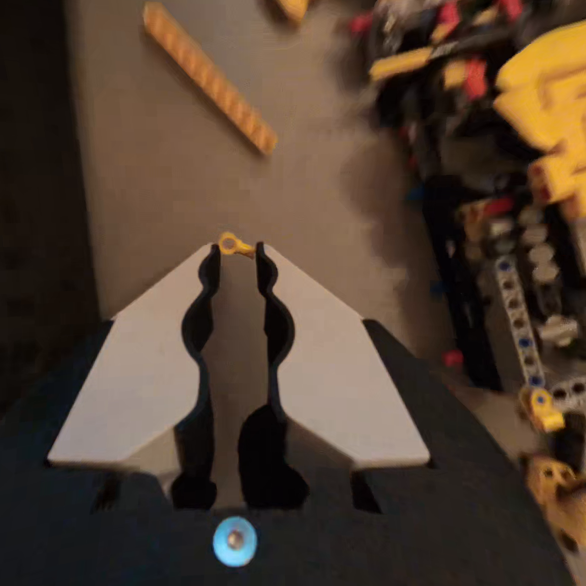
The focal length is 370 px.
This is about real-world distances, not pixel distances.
**Please give distance of point (455, 121) from point (290, 239).**
The distance is about 9 cm.

**Figure out whether point (519, 366) or point (566, 154) is nearer the camera.**
Point (566, 154), I think.

**the depth at point (290, 239)?**
I'd estimate 18 cm.

